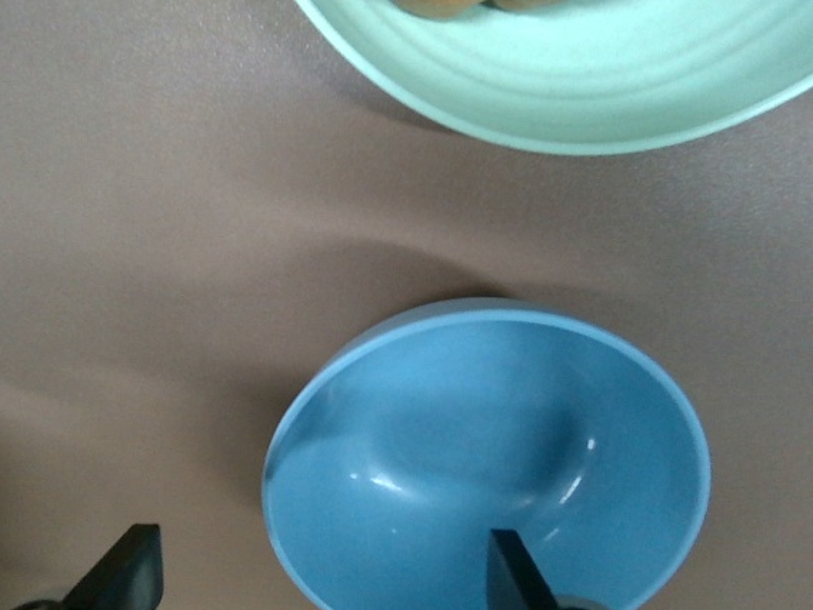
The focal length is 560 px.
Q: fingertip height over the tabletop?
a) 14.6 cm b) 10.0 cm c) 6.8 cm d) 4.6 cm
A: c
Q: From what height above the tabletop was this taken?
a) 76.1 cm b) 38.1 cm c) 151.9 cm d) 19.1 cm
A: d
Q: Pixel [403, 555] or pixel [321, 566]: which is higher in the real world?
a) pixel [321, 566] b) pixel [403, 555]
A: a
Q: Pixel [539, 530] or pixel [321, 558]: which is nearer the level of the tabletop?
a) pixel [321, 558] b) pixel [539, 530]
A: b
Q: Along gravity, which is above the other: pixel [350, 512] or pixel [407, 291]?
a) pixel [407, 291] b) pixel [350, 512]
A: b
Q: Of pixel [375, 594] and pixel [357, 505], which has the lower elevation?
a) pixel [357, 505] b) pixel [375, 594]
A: a
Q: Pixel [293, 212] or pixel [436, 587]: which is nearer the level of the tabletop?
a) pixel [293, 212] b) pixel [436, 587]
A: a
